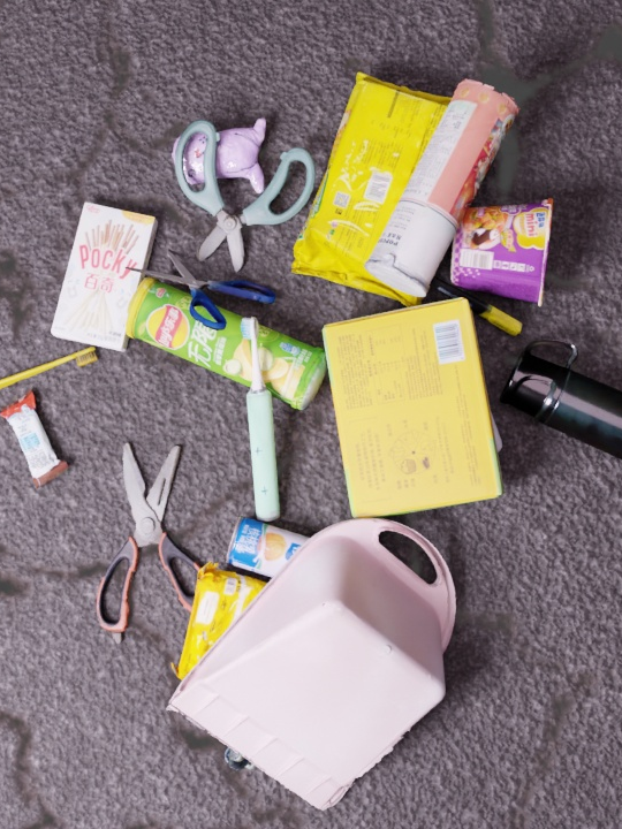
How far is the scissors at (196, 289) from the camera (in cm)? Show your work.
Edge pixels: (130, 268), (275, 299)
Real size parallel to the image plane ≈ 16.1 cm
Size in the image = √((275 − 130)² + (299 − 268)²) = 148 px
Focal length ≈ 1060 px
Depth = focal length × real size ÷ size in the image = 1060 × 16.1 ÷ 148 = 115.3 cm
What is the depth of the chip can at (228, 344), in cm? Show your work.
Edge pixels: (132, 300), (322, 384)
Real size parallel to the image plane ≈ 22.7 cm
Size in the image = √((322 − 132)² + (384 − 300)²) = 208 px
Depth = focal length × real size ÷ size in the image = 1060 × 22.7 ÷ 208 = 115.7 cm
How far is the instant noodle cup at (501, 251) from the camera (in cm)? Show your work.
Edge pixels: (541, 201), (540, 305)
Real size parallel to the image plane ≈ 11.1 cm
Size in the image = √((541 − 540)² + (305 − 201)²) = 104 px
Depth = focal length × real size ÷ size in the image = 1060 × 11.1 ÷ 104 = 113.1 cm
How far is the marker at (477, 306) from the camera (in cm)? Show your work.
Edge pixels: (434, 279), (521, 332)
Real size parallel to the image plane ≈ 10.9 cm
Size in the image = √((521 − 434)² + (332 − 279)²) = 102 px
Depth = focal length × real size ÷ size in the image = 1060 × 10.9 ÷ 102 = 113.3 cm
